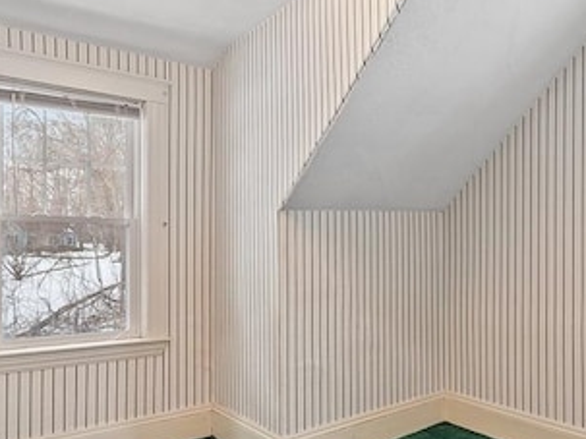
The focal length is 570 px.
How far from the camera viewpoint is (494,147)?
3411mm

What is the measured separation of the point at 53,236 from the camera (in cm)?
340

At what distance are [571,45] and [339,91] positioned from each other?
1312 millimetres

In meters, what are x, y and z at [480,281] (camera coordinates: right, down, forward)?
(1.24, 0.41, 3.55)

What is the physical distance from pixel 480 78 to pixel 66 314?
2633 millimetres

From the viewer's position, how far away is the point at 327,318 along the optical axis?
3.27 metres

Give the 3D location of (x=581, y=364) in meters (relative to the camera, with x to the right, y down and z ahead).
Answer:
(1.59, 0.80, 2.86)

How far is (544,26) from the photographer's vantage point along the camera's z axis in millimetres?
2705

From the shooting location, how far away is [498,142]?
338 centimetres

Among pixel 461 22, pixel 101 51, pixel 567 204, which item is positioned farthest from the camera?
pixel 101 51

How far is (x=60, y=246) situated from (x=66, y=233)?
82mm

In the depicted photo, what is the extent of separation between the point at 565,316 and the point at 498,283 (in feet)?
1.71

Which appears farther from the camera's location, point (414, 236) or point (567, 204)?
point (414, 236)

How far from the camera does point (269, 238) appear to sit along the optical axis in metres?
3.20

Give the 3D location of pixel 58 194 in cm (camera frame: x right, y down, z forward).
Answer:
(-127, -12, 342)

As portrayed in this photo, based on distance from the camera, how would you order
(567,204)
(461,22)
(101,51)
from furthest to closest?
(101,51), (567,204), (461,22)

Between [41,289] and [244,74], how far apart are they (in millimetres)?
1669

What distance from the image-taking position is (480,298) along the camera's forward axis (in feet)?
11.6

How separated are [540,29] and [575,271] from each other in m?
1.29

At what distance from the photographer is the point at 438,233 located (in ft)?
12.3

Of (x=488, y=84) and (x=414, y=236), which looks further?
(x=414, y=236)

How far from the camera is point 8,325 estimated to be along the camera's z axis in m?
3.29
